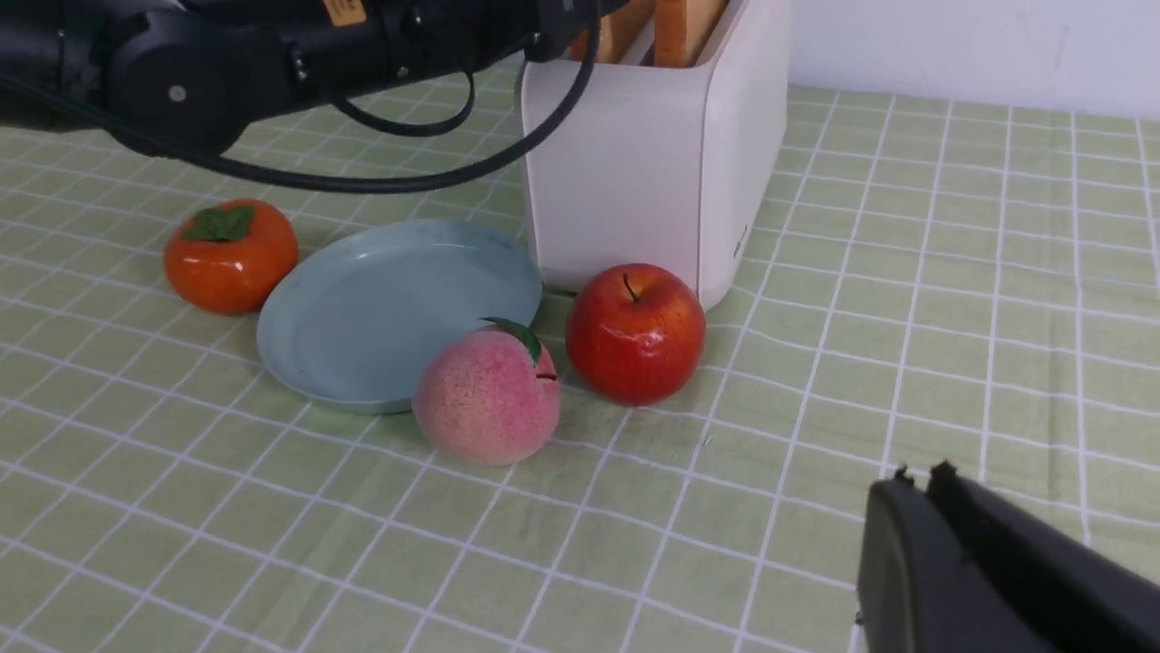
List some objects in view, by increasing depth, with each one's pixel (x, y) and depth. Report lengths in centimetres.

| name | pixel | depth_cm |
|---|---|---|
| pink peach | [484, 400] | 41.8 |
| red apple | [635, 334] | 44.0 |
| white basket | [671, 170] | 44.7 |
| orange persimmon | [228, 258] | 55.2 |
| blue-gray plate | [356, 326] | 56.2 |

